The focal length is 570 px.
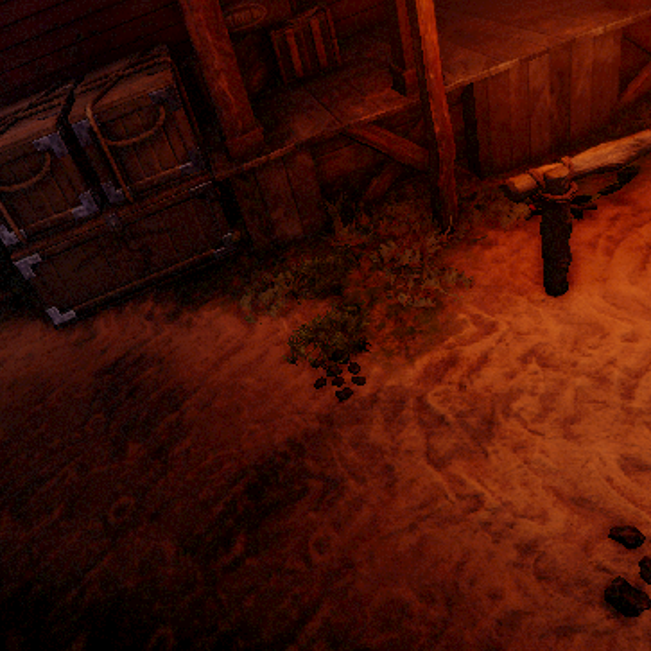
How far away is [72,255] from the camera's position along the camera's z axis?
525cm

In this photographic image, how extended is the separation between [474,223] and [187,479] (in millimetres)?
3187

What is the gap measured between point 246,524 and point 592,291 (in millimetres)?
2782

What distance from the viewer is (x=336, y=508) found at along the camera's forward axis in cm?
327

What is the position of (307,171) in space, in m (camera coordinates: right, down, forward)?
(-0.20, -1.41, 5.34)

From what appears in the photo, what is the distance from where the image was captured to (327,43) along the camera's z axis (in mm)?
6299

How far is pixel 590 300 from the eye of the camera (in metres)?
4.15

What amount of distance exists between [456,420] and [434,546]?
0.84 meters

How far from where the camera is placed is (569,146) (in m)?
5.84

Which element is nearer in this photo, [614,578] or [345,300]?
[614,578]

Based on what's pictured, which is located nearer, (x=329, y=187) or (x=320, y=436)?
(x=320, y=436)

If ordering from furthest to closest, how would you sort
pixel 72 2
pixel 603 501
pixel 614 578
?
1. pixel 72 2
2. pixel 603 501
3. pixel 614 578

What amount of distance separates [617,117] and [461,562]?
4.67 meters

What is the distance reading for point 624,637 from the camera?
254cm

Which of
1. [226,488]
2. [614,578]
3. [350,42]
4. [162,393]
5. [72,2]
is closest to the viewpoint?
[614,578]

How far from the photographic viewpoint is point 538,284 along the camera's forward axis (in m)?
4.41

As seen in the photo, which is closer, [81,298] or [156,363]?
[156,363]

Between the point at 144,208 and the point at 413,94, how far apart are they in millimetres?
2624

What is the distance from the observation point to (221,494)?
3.52 metres

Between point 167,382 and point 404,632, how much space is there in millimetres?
2603

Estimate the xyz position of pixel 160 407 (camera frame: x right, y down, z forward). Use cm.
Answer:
(-129, 64, 427)

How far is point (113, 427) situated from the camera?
420 centimetres

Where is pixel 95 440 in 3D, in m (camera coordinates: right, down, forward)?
(-1.76, 0.88, 4.16)
